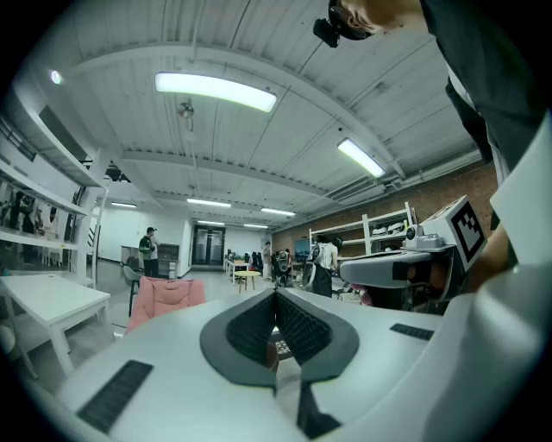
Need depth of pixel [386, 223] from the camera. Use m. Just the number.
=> 2.793
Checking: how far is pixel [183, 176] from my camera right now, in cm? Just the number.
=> 285.2
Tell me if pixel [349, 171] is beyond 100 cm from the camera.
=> yes
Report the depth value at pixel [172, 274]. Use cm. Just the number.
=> 388.2
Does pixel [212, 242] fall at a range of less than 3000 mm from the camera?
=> no
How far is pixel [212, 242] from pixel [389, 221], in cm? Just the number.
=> 666.7
